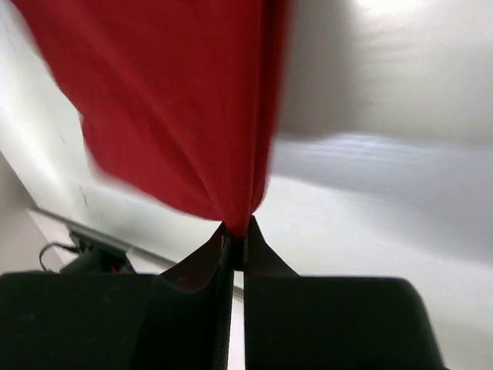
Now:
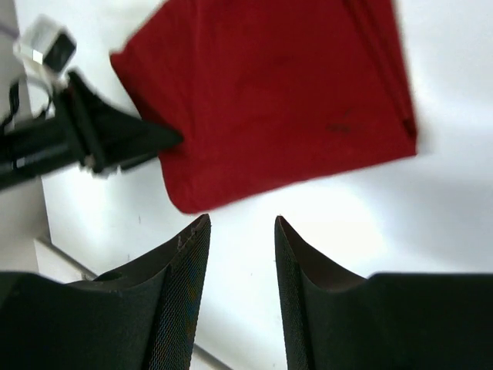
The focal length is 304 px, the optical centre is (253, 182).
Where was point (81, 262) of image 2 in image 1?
[62, 215]
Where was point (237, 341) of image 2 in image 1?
[195, 238]
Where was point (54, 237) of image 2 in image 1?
[35, 199]
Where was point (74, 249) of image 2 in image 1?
[52, 204]
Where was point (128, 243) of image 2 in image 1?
[72, 172]
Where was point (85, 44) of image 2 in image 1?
out of view
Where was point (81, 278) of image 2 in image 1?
[69, 231]
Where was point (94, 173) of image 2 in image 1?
out of view
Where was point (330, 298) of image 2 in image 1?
on the gripper
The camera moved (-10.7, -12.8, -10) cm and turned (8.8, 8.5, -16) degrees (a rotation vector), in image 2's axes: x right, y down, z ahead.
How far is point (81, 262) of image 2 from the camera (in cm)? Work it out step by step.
Match in image 1: (62, 215)
Lens distortion: small
Corrected for the turn = (62, 215) rotated by (-8.8, -8.5, 16) degrees = (-20, 201)
Disparity in x = -20 − 81 = -101 px
Pixels from centre = -20 − 253 = -273 px
Depth = (focal length × move right − pixels from centre × move ahead) ÷ disparity = (304 × (-10.7) − (-273) × (-10)) ÷ (-101) = (-3252.8 − 2730) ÷ (-101) = -5982.8 ÷ (-101) = 59.2 cm
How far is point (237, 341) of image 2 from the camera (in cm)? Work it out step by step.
Match in image 1: (195, 238)
Lens distortion: small
Corrected for the turn = (195, 238) rotated by (-8.8, -8.5, 16) degrees = (122, 265)
Disparity in x = 122 − 237 = -115 px
Pixels from centre = 122 − 253 = -131 px
Depth = (focal length × move right − pixels from centre × move ahead) ÷ disparity = (304 × (-10.7) − (-131) × (-10)) ÷ (-115) = (-3252.8 − 1310) ÷ (-115) = -4562.8 ÷ (-115) = 39.7 cm
